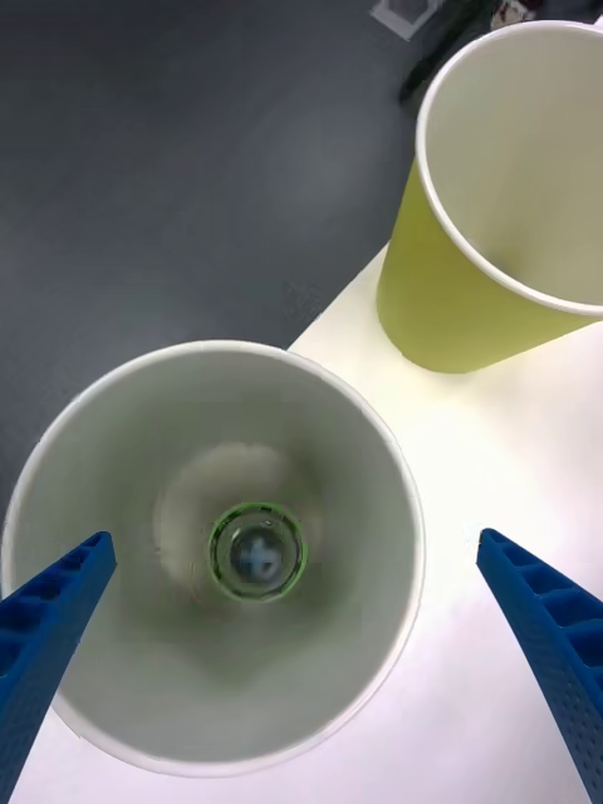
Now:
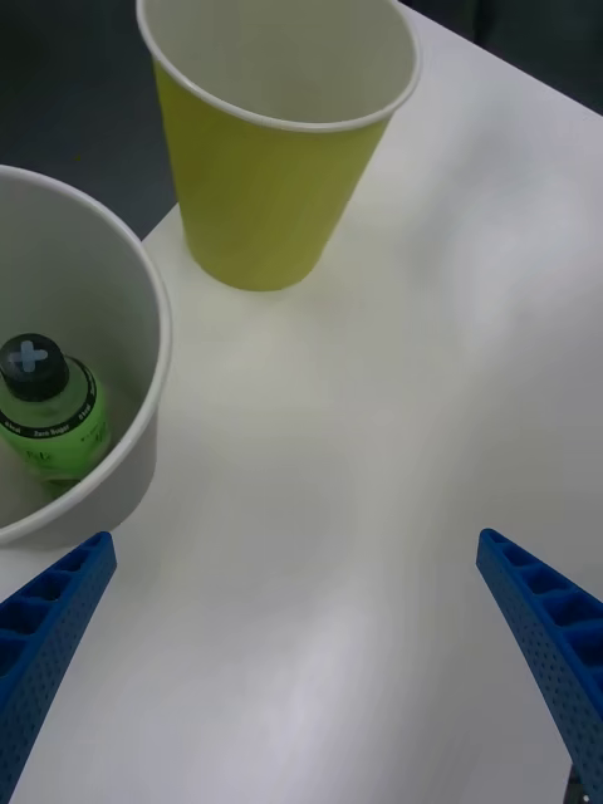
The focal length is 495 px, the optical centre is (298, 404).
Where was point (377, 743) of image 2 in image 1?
out of view
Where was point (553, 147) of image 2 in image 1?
out of view
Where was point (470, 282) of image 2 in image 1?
out of view
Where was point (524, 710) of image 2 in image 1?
out of view
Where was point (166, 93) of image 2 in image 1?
[431, 236]
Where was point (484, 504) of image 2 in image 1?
out of view
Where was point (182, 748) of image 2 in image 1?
out of view
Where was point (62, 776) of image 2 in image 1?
out of view
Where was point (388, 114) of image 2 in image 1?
out of view
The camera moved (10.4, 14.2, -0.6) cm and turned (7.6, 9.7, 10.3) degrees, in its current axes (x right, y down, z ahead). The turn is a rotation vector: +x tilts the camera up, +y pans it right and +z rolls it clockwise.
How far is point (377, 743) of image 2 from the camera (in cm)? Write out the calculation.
Same point in image 1: out of view, so can't triangulate
Depth ≈ 40.4 cm
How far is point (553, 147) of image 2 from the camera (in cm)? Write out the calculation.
Same point in image 1: out of view, so can't triangulate
Depth ≈ 73.5 cm
